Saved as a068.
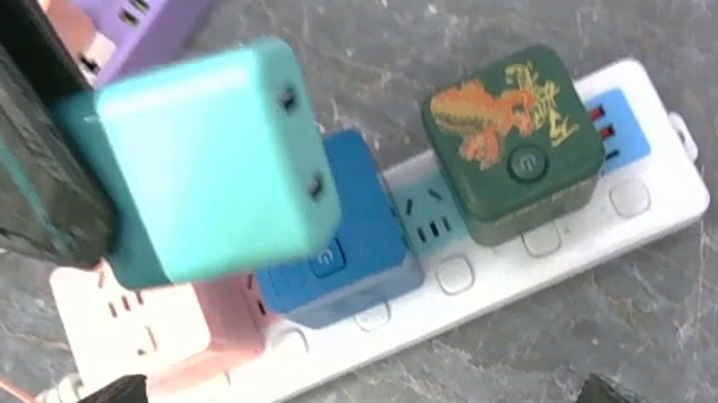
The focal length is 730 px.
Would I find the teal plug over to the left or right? Left
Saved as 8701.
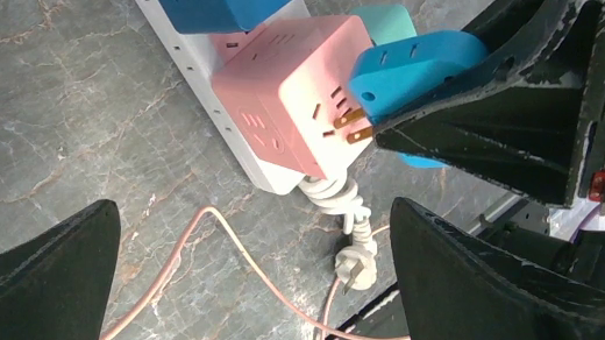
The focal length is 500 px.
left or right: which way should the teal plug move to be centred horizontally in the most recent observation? Left
